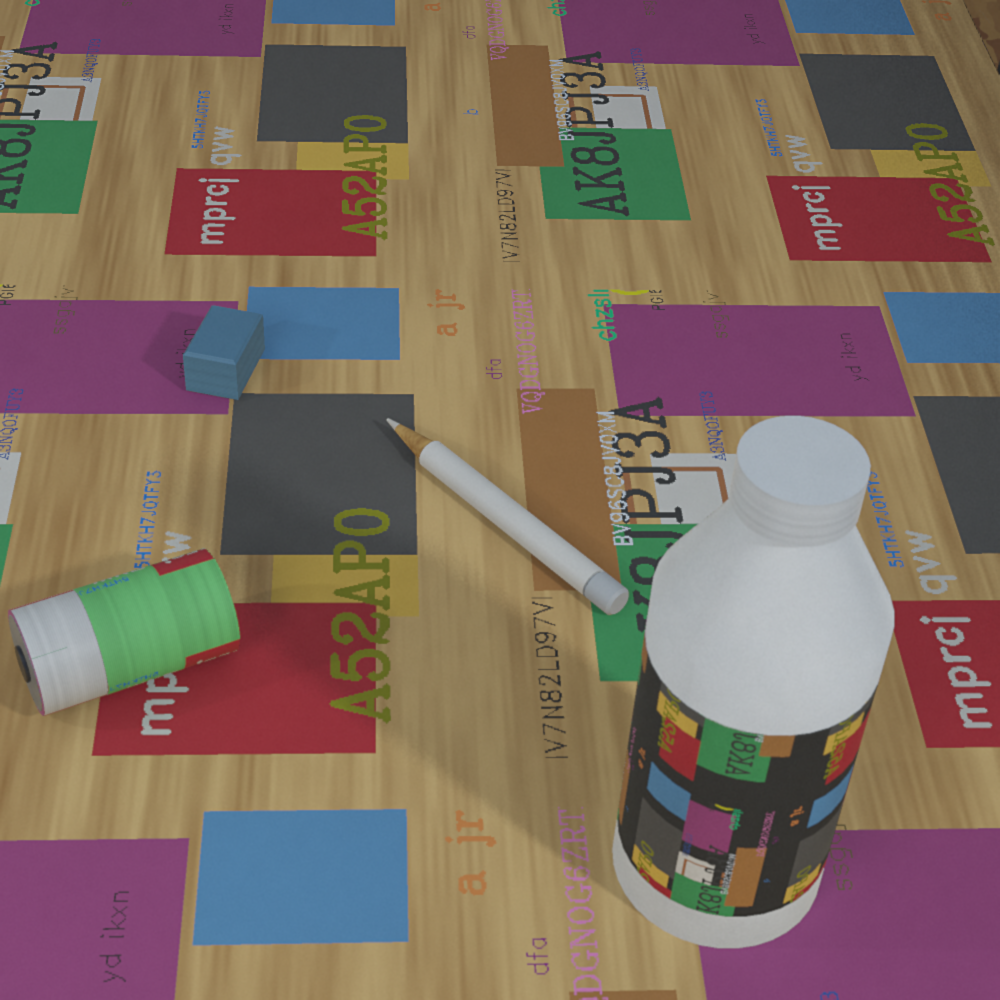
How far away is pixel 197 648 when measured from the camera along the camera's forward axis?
53.6 centimetres

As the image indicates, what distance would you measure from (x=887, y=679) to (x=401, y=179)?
0.314m

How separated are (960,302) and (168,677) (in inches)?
13.76

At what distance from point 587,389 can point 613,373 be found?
14 millimetres

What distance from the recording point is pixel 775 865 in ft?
1.524

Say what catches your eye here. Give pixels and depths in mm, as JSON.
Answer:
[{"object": "block", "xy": [224, 352], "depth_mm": 635}, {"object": "battery", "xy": [124, 630], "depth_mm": 524}]

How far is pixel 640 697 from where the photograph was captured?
456 mm

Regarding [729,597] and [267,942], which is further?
[267,942]

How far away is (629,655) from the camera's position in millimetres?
565

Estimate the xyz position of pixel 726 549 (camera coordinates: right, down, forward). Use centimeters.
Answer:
(5.2, 1.1, 41.6)

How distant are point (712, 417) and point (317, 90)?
0.872 feet

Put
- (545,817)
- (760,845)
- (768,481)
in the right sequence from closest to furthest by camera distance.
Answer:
(768,481) < (760,845) < (545,817)

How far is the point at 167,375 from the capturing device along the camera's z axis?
2.143ft

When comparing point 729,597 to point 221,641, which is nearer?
point 729,597

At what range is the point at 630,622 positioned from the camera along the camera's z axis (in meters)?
0.575

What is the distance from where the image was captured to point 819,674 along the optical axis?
41.6cm

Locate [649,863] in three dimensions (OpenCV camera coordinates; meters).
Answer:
(0.040, 0.097, 0.480)

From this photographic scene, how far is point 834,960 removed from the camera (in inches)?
19.22
